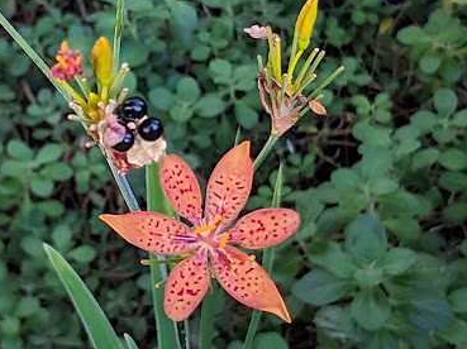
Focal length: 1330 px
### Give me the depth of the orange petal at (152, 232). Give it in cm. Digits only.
33.8

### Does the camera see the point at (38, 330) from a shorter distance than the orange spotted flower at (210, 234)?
no

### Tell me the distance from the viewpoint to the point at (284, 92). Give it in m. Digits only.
0.333

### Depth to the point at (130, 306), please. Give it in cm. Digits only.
55.6

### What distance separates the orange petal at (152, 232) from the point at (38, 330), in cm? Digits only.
21.5

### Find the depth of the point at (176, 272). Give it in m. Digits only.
0.332

